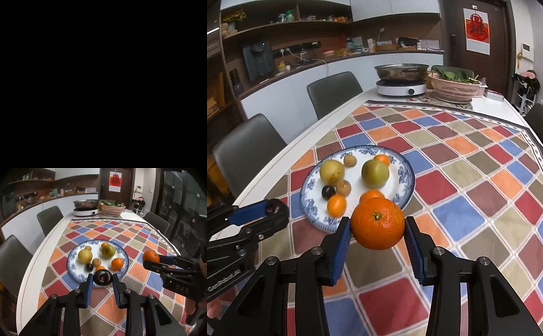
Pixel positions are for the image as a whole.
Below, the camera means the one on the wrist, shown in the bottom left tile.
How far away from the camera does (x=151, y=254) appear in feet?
0.449

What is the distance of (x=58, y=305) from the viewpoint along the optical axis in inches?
2.43

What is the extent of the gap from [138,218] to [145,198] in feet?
4.935

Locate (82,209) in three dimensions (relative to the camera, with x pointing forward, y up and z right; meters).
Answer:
(0.621, 0.423, -0.182)

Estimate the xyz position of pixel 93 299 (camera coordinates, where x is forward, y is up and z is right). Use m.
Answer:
(0.185, -0.114, -0.024)

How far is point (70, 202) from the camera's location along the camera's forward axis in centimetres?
140.4

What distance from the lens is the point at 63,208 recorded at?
1447mm

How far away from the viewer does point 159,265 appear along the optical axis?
10.9 centimetres

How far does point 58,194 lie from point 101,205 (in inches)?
61.38

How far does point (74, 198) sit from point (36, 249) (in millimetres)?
1351

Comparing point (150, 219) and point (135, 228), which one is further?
point (150, 219)

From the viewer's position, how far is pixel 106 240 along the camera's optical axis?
38.1 centimetres

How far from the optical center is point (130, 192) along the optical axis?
1616 millimetres

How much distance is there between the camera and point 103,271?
0.389 feet

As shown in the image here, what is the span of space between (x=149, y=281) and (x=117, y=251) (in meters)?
0.170

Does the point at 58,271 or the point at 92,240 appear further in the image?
the point at 92,240

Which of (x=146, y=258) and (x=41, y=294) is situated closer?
(x=146, y=258)

